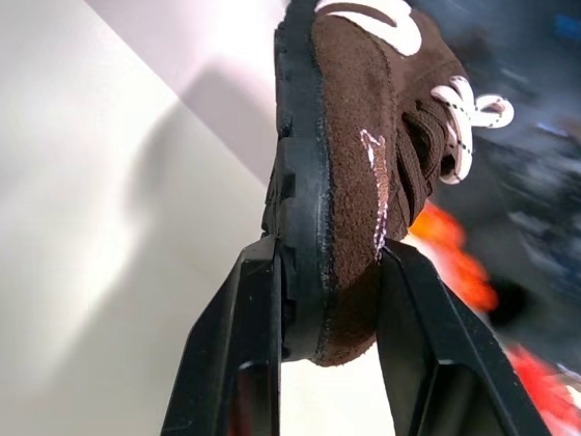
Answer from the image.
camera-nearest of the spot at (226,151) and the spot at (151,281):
the spot at (151,281)
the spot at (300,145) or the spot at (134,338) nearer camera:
the spot at (300,145)
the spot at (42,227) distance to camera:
11.1cm
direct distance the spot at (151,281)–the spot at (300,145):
8.0cm
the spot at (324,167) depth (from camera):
8.2cm
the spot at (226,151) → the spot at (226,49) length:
7.9cm
